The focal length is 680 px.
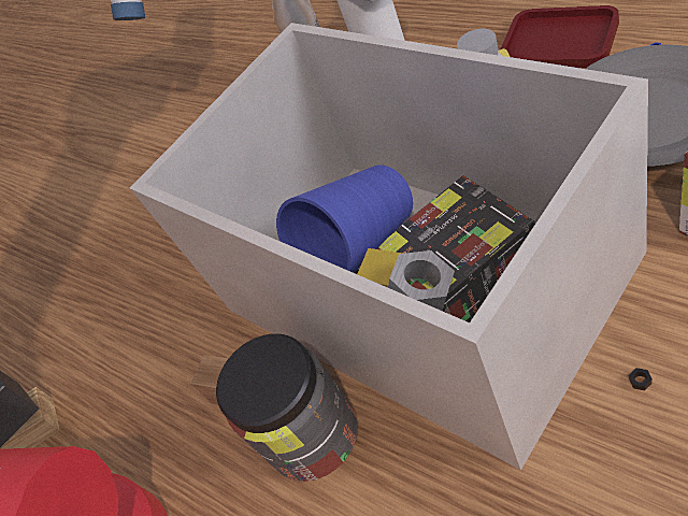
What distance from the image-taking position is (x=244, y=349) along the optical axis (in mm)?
470

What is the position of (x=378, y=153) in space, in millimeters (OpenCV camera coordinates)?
(33, -99, 637)

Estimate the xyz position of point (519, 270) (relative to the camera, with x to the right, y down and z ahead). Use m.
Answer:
(0.091, 0.006, 0.349)

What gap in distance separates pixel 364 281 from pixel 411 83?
21.3 centimetres

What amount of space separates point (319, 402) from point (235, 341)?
179mm

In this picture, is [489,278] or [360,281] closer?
[360,281]

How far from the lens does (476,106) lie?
0.501 meters

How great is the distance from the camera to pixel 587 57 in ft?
2.182

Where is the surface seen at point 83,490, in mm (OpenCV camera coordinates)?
(-167, 149, 435)

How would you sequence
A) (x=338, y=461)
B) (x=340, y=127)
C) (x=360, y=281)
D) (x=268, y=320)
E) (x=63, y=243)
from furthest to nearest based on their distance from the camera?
(x=63, y=243) > (x=340, y=127) > (x=268, y=320) > (x=338, y=461) > (x=360, y=281)

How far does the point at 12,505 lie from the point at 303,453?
179mm

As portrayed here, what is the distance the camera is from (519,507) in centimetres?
44.3

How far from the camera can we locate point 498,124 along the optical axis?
0.501 metres

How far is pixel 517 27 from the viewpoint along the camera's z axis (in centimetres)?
74.1

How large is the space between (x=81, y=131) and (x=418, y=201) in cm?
52.8

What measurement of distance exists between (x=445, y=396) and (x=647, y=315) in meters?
0.176

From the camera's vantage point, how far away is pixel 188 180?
1.756ft

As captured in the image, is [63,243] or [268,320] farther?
[63,243]

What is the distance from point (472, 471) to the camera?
0.467 m

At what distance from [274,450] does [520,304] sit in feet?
0.652

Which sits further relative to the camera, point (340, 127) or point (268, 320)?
point (340, 127)

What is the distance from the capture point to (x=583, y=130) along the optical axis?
0.453 metres

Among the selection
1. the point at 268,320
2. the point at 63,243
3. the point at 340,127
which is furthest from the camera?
the point at 63,243
